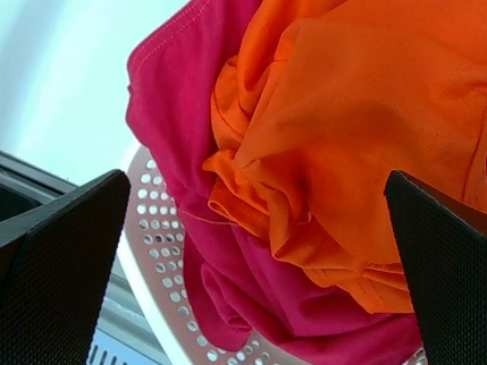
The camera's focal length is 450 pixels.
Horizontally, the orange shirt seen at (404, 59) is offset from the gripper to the right.
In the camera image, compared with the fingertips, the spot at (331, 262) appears lower.
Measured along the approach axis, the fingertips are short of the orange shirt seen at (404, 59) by 5.3 cm.
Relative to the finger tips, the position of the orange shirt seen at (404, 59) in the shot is higher.
